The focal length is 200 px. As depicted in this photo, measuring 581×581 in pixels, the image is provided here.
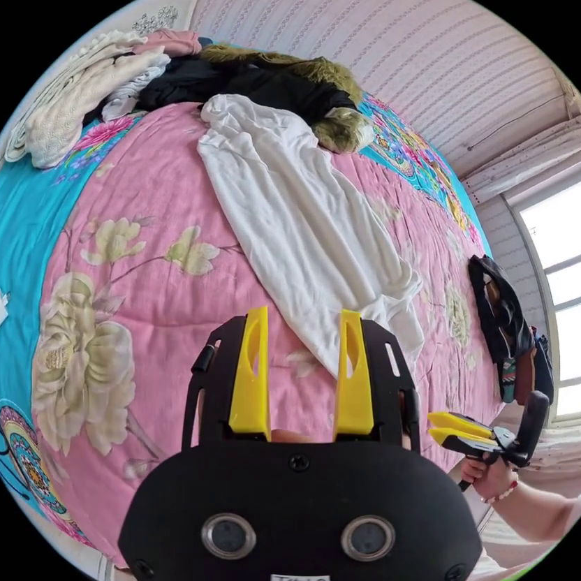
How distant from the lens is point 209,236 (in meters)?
0.208

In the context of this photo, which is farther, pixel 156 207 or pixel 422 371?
pixel 422 371

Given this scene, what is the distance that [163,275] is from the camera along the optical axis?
0.179m

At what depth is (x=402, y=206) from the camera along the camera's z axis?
0.430 metres

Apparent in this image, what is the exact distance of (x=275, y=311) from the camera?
210 millimetres

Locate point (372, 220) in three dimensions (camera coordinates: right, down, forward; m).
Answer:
(0.141, -0.125, 0.314)

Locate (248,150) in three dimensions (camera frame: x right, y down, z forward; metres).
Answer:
(-0.068, -0.219, 0.263)

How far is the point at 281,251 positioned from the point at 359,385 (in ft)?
0.622

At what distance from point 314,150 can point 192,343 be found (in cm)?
37.2

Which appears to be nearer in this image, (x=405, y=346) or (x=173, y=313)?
(x=173, y=313)

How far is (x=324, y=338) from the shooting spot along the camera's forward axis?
21.9 centimetres

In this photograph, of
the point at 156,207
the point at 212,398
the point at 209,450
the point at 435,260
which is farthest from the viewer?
the point at 435,260

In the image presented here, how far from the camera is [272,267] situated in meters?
0.223

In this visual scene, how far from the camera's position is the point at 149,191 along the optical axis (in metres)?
0.192

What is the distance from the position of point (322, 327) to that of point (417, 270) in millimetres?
302

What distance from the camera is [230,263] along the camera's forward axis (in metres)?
0.208

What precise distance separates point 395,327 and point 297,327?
0.568 ft

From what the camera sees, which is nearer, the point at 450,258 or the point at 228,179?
the point at 228,179

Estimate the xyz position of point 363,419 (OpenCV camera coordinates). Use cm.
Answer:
(2.6, 4.6, 5.7)

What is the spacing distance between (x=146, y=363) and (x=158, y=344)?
0.021m

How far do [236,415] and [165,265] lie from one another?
7.04 inches

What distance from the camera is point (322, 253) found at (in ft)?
0.846

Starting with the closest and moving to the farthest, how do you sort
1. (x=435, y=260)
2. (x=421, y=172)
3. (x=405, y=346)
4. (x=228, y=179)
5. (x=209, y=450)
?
(x=209, y=450) < (x=228, y=179) < (x=405, y=346) < (x=435, y=260) < (x=421, y=172)
